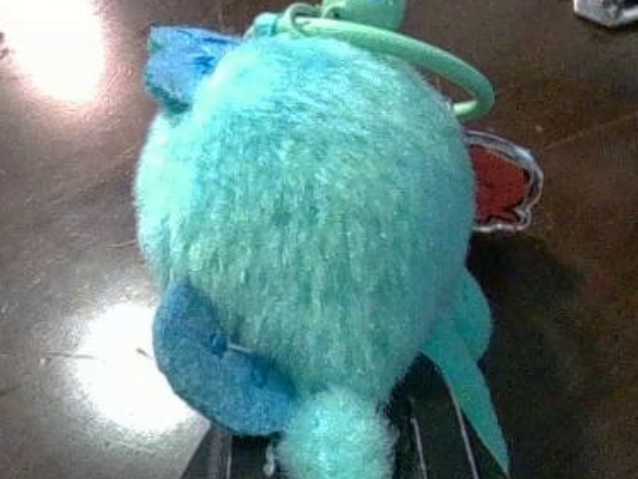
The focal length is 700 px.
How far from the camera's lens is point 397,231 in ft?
0.265

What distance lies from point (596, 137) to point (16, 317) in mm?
138

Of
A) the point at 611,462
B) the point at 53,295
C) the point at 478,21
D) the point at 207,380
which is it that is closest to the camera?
the point at 207,380

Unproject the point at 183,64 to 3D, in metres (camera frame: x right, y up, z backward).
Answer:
(-0.017, 0.022, -0.091)

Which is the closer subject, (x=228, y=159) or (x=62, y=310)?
(x=228, y=159)

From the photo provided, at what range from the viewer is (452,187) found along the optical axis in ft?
0.288

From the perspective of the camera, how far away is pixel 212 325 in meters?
0.079

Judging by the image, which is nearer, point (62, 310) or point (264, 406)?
point (264, 406)

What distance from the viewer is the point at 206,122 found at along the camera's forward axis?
85 mm

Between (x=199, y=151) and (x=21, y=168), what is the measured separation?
0.368ft

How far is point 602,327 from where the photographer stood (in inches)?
5.65

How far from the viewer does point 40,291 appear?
0.501 feet

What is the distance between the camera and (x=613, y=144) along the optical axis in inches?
6.75

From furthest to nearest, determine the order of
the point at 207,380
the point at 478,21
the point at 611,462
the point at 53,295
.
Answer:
the point at 478,21 > the point at 53,295 > the point at 611,462 > the point at 207,380

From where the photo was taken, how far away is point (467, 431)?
0.083 m

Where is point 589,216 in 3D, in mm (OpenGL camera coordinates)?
(58, 5, -159)

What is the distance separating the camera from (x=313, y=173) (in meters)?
0.081

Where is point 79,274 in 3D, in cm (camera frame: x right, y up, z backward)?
(-5.4, -0.8, -15.5)

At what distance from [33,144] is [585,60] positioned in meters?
0.143

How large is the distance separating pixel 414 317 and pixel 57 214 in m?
0.112

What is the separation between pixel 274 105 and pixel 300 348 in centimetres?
2.9

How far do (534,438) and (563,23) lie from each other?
117mm
